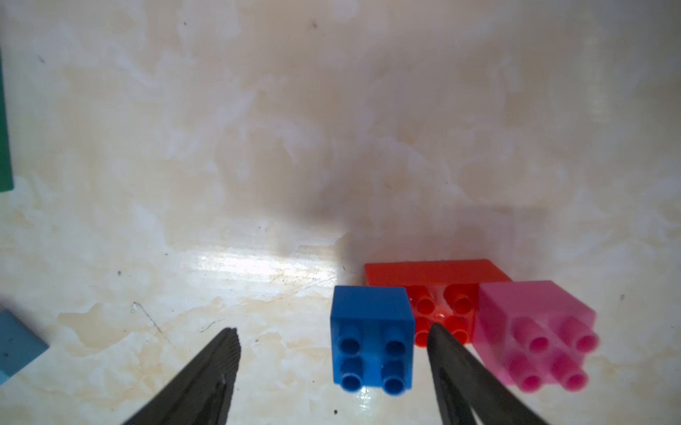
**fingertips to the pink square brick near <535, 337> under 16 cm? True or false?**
True.

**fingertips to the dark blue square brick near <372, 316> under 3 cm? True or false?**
True.

